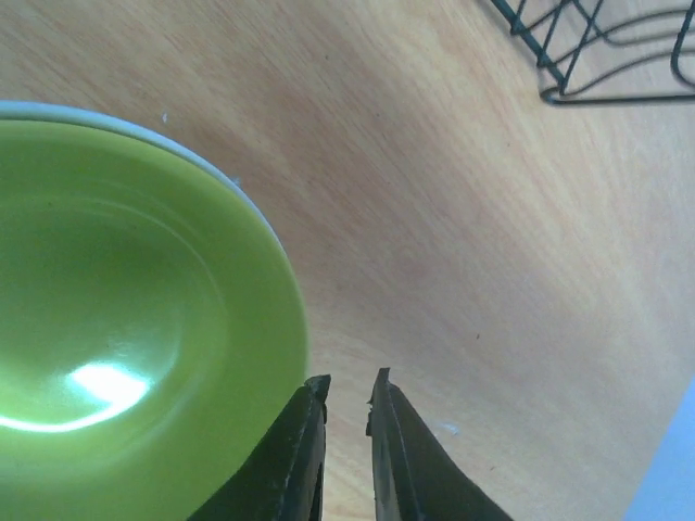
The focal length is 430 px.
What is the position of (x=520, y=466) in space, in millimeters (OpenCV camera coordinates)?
(136, 161, 326)

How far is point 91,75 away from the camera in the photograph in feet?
0.446

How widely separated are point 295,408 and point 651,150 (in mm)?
389

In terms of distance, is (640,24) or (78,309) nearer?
(78,309)

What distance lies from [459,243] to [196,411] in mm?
163

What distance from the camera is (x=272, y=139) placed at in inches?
6.79

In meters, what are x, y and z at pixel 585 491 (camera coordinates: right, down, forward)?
(0.229, 0.222, 0.401)

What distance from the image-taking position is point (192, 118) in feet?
0.508

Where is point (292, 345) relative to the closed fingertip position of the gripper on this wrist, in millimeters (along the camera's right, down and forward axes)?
(-17, -6, 38)

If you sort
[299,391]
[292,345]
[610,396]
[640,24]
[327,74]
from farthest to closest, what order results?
1. [610,396]
2. [640,24]
3. [327,74]
4. [292,345]
5. [299,391]

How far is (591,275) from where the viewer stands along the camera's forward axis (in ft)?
1.078

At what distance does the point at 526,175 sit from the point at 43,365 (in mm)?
259

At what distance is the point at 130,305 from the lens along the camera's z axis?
14.2 centimetres

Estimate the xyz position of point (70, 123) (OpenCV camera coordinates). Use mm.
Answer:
(-54, -26, 83)

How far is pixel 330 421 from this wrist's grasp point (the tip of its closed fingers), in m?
0.133

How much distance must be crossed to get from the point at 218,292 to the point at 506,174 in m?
0.187

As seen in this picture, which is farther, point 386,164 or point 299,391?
point 386,164

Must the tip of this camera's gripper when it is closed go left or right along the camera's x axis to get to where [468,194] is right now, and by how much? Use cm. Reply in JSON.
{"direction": "right", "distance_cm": 6.9}

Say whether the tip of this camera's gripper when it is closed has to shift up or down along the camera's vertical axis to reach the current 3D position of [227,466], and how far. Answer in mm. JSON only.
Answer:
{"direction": "down", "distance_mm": 33}

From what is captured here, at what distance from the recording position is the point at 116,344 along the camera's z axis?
0.467 ft

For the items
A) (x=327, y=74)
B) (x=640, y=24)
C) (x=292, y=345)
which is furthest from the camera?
(x=640, y=24)

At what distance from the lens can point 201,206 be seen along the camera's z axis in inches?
4.46

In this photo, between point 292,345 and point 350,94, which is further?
point 350,94

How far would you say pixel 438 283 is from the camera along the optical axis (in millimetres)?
239

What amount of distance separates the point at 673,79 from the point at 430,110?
26.8 cm

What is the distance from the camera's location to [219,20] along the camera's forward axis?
0.503 ft

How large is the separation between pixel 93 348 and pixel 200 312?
3.5 cm
